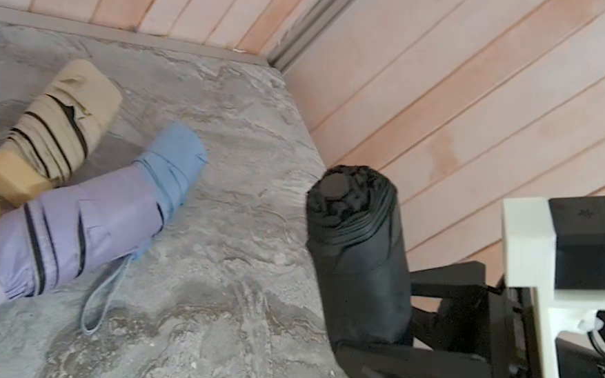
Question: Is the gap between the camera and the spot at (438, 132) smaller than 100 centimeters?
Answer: Yes

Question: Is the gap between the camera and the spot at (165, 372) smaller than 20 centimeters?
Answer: No

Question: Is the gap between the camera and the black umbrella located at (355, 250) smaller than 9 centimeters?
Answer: No

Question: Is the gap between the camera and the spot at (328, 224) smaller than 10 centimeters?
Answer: No

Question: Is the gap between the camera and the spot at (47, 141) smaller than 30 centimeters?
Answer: No

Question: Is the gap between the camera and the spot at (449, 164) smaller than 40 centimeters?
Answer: No

